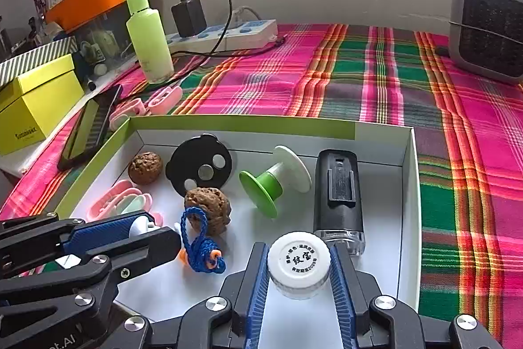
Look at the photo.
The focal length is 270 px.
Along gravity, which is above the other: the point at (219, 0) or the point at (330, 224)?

The point at (219, 0) is higher.

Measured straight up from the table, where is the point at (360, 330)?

Its height is 2.2 inches.

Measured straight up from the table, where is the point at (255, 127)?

Its height is 1.0 inches.

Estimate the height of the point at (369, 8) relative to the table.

Its height is 0.6 inches.

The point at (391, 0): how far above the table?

It's 1.5 inches up.

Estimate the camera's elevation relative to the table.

The camera is at 5.5 inches.

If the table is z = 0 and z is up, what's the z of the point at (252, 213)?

Its height is 0.0 inches.

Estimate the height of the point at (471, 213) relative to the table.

It's 0.0 inches up.

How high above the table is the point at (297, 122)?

It's 1.2 inches up.

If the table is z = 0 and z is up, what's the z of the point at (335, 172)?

Its height is 0.9 inches.

